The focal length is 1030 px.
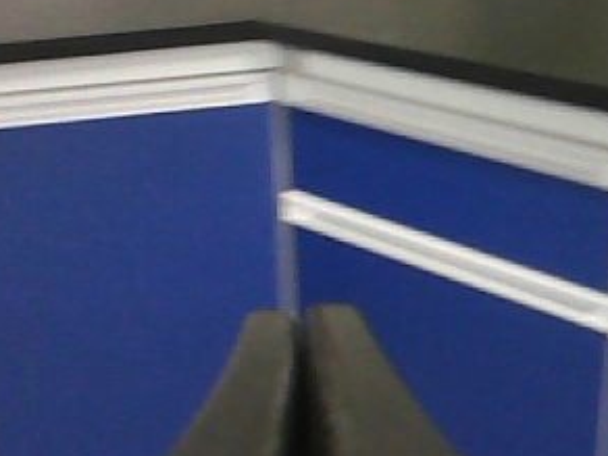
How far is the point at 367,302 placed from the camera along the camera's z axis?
1132mm

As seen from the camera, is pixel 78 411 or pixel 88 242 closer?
pixel 88 242

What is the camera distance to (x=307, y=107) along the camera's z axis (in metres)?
1.06

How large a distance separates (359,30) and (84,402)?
1.908ft

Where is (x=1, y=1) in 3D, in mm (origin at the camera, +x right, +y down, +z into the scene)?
(-337, -252, 1113)

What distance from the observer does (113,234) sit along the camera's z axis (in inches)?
44.75

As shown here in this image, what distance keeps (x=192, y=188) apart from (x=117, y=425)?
0.34 metres

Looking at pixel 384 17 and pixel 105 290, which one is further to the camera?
pixel 105 290

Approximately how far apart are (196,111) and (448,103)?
280 mm

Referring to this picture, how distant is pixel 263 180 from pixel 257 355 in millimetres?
1018

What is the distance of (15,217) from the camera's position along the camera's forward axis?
1116 millimetres

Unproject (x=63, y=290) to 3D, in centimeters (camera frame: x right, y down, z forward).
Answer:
(-27.2, 7.0, 116.8)

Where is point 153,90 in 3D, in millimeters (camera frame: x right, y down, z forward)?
(-158, -144, 1056)

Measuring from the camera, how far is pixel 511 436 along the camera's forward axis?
1.08 m

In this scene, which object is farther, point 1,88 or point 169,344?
point 169,344

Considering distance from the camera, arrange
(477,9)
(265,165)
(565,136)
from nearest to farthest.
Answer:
(565,136) → (477,9) → (265,165)

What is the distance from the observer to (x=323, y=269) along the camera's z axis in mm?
1156

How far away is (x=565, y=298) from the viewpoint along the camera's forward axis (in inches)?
37.59

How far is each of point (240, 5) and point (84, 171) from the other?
0.25 m

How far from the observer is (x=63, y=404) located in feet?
4.10

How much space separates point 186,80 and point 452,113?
0.938 feet

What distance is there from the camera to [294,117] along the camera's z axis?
3.561 ft

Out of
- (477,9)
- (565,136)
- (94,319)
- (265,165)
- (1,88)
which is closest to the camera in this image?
(565,136)
